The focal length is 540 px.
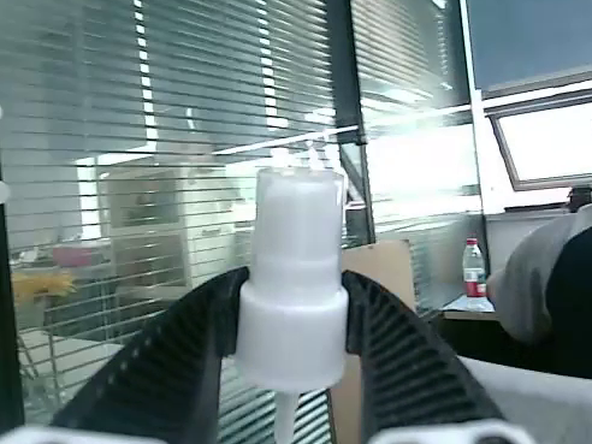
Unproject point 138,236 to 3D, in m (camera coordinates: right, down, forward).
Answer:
(-0.220, 0.020, 0.771)

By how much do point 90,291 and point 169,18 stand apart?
0.417 metres

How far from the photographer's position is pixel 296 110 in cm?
105.0

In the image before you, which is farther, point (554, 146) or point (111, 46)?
point (554, 146)

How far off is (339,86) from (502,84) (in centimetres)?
98.2

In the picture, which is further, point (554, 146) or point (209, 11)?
point (554, 146)

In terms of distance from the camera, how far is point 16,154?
2.108 feet

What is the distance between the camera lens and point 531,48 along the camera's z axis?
6.044 feet

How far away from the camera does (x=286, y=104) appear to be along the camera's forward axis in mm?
1027

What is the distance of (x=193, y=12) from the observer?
85.6 cm

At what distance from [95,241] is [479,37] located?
65.36 inches

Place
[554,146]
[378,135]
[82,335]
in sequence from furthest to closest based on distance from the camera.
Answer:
[554,146] > [378,135] > [82,335]

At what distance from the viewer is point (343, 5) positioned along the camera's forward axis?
1200 millimetres

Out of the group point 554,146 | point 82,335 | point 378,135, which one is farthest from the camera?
point 554,146

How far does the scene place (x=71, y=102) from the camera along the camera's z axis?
2.284 ft

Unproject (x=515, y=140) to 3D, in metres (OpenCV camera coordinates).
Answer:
(0.777, -0.289, 1.888)

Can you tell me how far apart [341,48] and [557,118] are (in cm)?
101.1

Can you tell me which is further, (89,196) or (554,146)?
(554,146)

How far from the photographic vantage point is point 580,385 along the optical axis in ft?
1.479

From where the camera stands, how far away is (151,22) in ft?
2.602

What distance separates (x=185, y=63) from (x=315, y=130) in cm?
33.5

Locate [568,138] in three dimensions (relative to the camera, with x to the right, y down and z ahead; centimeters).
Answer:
(91.9, -28.0, 179.5)

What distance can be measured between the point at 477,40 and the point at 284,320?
2.030m
